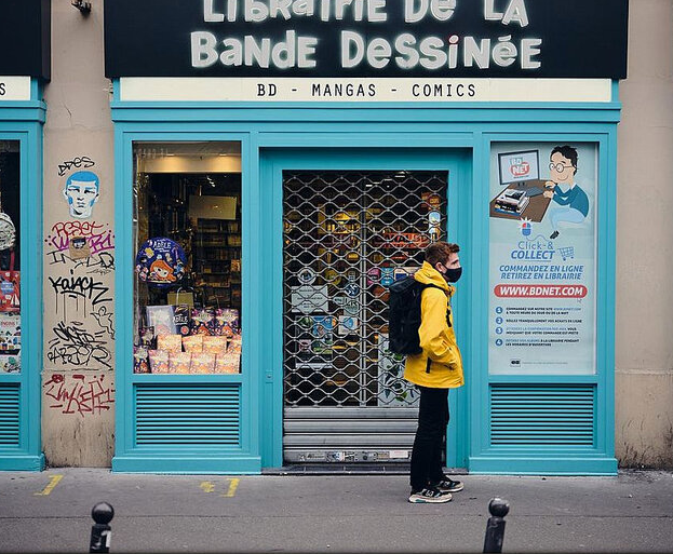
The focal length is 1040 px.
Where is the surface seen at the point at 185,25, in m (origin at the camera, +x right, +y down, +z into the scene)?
(-1.21, -2.01, 8.28)

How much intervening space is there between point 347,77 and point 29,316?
3249mm

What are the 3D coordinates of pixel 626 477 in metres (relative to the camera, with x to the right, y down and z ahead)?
(2.35, 1.63, 8.45)

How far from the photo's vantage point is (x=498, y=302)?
8504mm

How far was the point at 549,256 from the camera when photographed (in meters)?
8.47

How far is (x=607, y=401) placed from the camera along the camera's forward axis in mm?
8450

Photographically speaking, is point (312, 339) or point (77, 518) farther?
point (312, 339)

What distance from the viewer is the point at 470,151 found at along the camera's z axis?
27.8 ft

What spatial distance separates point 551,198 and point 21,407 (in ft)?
15.3

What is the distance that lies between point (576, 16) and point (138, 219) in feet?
12.8

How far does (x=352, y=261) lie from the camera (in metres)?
8.73

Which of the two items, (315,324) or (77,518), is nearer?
(77,518)

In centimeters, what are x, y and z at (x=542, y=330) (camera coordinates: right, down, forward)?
(169, 44, 850)

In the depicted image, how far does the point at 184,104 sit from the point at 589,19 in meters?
3.31

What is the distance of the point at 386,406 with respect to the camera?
877 cm

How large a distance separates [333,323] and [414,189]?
131 centimetres

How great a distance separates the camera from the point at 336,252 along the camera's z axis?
8719mm

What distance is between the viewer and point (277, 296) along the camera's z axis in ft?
28.3

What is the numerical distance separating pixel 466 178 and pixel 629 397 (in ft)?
7.46

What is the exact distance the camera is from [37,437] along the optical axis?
8.64m
